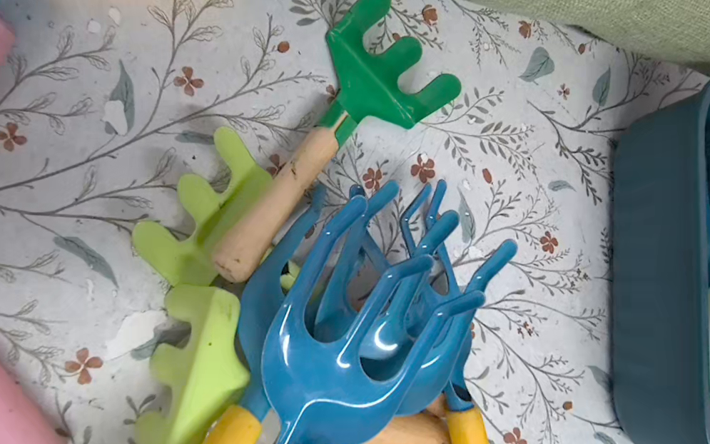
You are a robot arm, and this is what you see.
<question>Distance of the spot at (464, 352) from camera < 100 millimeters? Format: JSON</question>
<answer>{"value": false}</answer>
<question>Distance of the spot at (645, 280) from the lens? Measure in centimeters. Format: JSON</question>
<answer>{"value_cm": 33.0}</answer>
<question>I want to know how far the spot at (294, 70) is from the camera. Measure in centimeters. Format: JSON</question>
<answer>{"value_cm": 26.8}</answer>
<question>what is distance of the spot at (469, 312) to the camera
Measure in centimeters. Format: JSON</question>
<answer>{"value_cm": 24.0}</answer>
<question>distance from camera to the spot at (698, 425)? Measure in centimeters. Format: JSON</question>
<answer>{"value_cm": 28.9}</answer>
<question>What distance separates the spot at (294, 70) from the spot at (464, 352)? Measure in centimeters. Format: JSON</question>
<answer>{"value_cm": 17.1}</answer>
